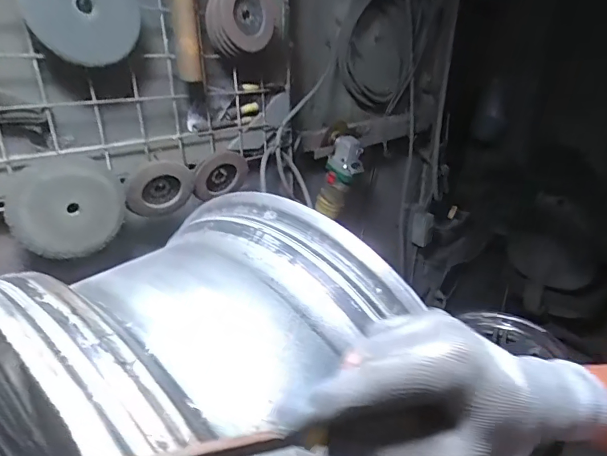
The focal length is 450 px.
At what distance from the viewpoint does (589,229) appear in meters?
1.490

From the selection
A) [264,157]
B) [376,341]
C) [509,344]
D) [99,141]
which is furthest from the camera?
[509,344]

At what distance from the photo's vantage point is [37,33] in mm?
553

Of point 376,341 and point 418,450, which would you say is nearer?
point 418,450

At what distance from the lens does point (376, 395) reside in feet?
0.694

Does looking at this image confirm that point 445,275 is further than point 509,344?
Yes

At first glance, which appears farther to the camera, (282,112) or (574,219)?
(574,219)

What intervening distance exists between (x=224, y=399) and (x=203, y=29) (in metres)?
0.561

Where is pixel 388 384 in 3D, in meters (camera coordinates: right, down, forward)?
(0.042, 0.078, 0.213)

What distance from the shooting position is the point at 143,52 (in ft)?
2.119

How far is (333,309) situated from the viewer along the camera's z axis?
35.9 cm

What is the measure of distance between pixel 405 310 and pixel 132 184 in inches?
17.76

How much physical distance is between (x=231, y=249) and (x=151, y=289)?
0.081 m

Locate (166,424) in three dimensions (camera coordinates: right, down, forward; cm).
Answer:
(-7.4, 10.9, 25.4)

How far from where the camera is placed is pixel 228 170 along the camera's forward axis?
76.2 centimetres

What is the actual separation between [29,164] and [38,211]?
0.056m

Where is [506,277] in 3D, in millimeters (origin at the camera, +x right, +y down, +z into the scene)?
(839, 206, 1723)

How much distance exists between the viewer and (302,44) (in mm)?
1030

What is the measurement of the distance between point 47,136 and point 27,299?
343 millimetres

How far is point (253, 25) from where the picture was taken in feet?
2.303

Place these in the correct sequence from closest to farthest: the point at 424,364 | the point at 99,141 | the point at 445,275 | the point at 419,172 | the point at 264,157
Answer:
the point at 424,364
the point at 99,141
the point at 264,157
the point at 419,172
the point at 445,275

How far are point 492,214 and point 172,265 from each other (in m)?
1.493

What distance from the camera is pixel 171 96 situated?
69.5cm
